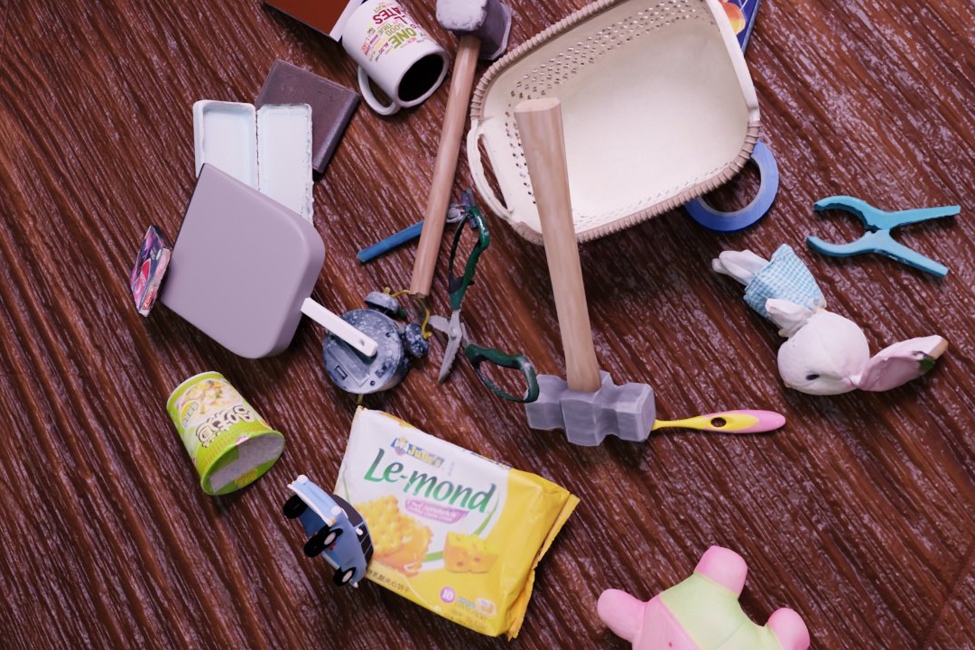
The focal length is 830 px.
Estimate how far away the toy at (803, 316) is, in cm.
73.0
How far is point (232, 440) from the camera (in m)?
0.853
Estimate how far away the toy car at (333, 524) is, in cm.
75.6
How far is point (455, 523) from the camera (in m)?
0.792
